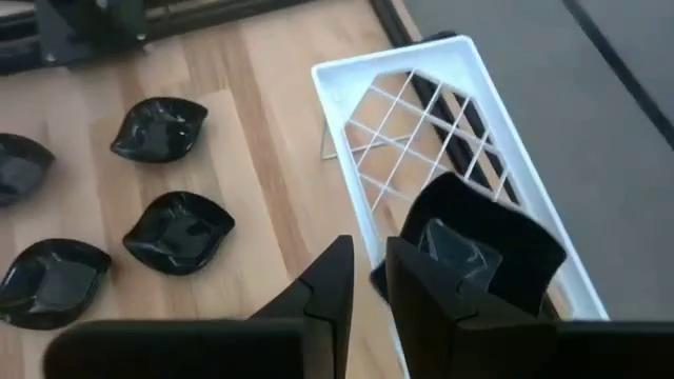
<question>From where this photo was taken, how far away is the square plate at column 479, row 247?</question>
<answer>About 19.9 centimeters</answer>
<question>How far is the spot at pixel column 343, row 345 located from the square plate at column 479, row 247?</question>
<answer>About 14.6 centimeters</answer>
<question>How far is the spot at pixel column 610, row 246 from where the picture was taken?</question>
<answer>About 123.6 centimeters</answer>
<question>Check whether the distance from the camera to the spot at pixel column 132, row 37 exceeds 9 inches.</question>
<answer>Yes</answer>
